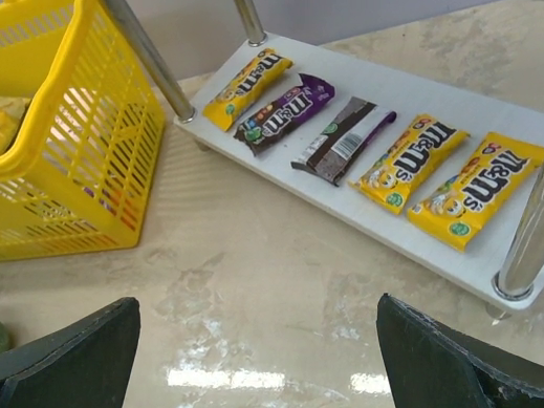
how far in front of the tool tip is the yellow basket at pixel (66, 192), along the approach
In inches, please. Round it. 10
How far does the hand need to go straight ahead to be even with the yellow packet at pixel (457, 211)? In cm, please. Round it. 19
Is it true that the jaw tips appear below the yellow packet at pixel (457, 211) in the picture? Yes
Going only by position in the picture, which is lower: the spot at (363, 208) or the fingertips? The fingertips
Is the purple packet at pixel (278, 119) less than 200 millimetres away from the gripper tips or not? No
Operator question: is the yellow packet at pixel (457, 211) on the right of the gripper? Yes
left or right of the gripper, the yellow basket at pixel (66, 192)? left
